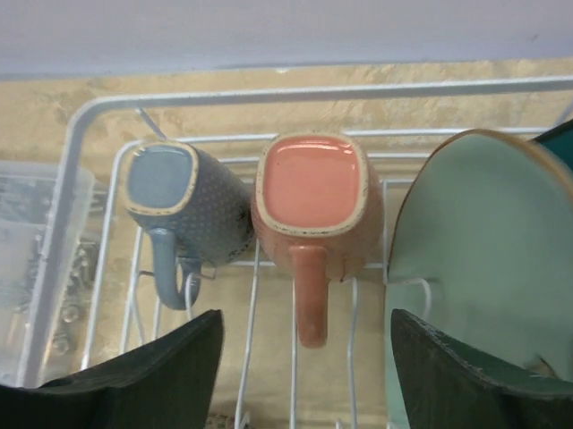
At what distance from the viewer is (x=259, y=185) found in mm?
175

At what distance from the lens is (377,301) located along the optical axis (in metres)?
0.276

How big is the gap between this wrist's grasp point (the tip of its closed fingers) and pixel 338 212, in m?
0.047

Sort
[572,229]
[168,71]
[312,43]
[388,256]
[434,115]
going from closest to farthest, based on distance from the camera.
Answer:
1. [572,229]
2. [388,256]
3. [434,115]
4. [312,43]
5. [168,71]

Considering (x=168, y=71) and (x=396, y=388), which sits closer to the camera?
(x=396, y=388)

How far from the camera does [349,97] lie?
208mm

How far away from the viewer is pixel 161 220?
203 mm

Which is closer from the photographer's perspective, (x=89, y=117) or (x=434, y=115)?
(x=89, y=117)

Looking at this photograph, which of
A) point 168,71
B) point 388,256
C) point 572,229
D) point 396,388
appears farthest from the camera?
point 168,71

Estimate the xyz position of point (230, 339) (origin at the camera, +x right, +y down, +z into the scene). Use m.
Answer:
(-0.041, 0.093, 0.290)

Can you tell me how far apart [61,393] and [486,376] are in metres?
0.072

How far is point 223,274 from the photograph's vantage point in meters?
0.305

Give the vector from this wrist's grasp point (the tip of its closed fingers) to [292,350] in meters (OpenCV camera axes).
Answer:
(-0.002, 0.060, 0.133)

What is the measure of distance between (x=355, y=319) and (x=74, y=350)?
8.73 inches

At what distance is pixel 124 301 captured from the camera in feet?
1.039

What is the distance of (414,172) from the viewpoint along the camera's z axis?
0.295 meters

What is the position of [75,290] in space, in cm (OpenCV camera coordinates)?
(-16.6, 6.1, 31.5)

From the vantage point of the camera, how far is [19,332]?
0.314m

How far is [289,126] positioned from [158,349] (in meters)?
0.258

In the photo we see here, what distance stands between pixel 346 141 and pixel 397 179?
0.434 feet

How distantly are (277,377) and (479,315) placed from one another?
0.530 ft

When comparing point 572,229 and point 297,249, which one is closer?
point 572,229

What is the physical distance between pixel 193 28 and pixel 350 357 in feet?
0.964

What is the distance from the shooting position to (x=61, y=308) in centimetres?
29.8

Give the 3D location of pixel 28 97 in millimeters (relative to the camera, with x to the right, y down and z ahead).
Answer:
(-252, -114, 394)

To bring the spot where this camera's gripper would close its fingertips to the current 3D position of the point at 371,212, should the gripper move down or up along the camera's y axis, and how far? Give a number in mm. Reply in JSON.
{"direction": "up", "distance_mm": 39}

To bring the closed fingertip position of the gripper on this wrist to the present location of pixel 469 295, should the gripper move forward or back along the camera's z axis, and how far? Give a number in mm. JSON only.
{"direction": "forward", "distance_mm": 23}
